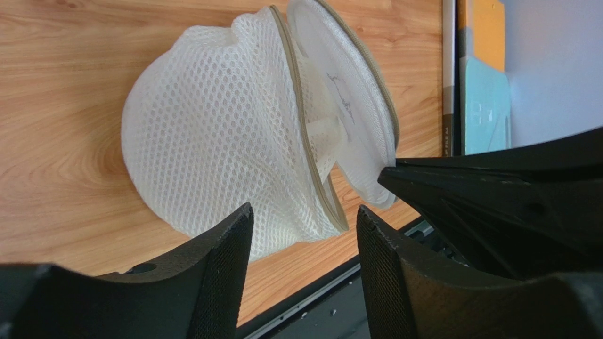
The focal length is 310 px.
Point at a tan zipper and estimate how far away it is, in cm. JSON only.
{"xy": [338, 219], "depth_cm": 19.3}
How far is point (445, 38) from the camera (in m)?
0.462
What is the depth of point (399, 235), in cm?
10.5
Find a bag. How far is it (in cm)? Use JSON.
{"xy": [258, 105], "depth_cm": 17.6}
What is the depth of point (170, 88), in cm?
18.1
